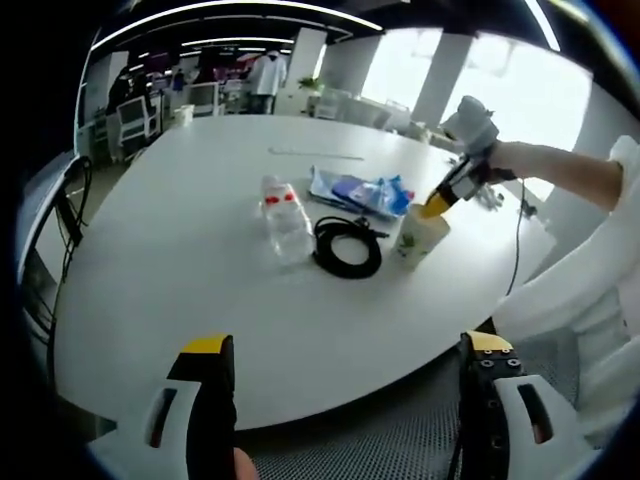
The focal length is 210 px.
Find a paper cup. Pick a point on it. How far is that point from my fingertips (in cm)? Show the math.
Where the fingertips would meet: pixel (336, 329), depth ≈ 12.4 cm
Paper cup: pixel (421, 234), depth ≈ 28.4 cm
Ahead = object depth - fingertip depth = 28.4 - 12.4 = 16.0 cm
Right of the fingertips ≈ 11.6 cm
Down from the fingertips ≈ -6.9 cm
Total distance = √(ahead² + right² + down²) = √(16.0² + 11.6² + (-6.9)²) = 20.9 cm
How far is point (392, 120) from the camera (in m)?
2.040
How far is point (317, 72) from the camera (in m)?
4.140
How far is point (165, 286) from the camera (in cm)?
18.9
